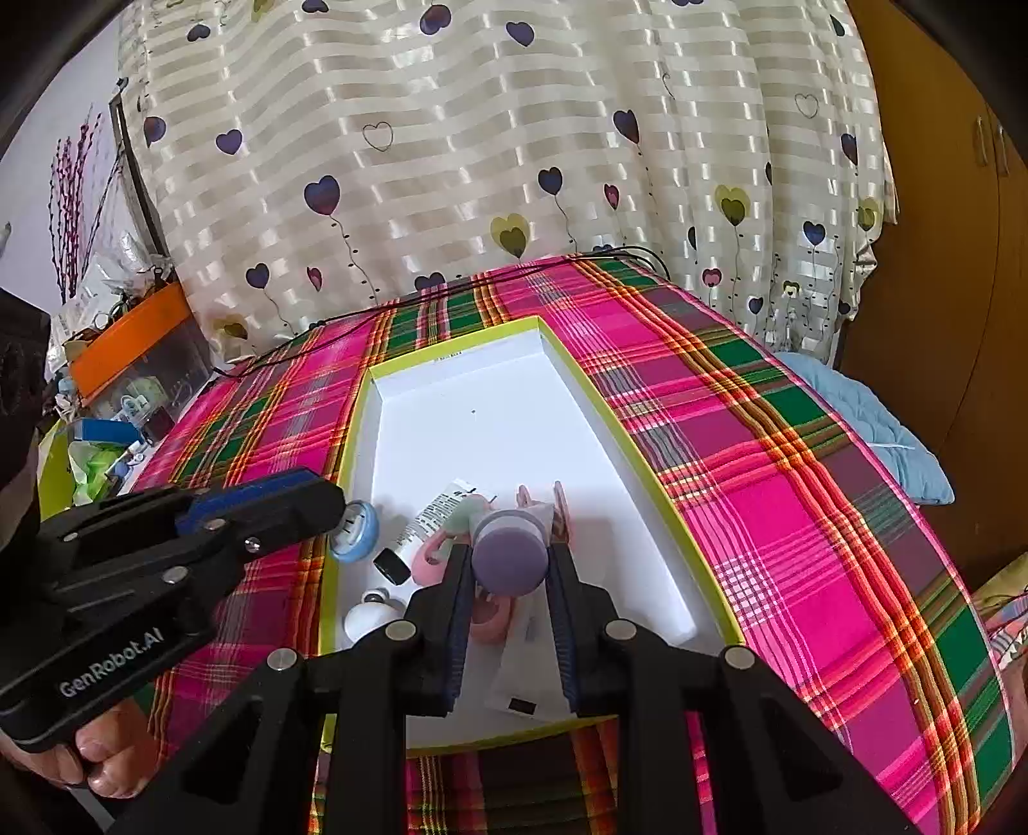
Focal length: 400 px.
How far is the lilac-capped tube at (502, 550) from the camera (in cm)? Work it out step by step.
Real size ≈ 2.2 cm
Edges: (472, 550), (547, 550)
Apparent size = 547 - 472 = 75 px
Distance = focal length × real size / apparent size = 400 × 2.2 / 75 = 11.7 cm
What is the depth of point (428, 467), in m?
0.248
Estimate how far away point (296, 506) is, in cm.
11.5
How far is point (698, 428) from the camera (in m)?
0.223
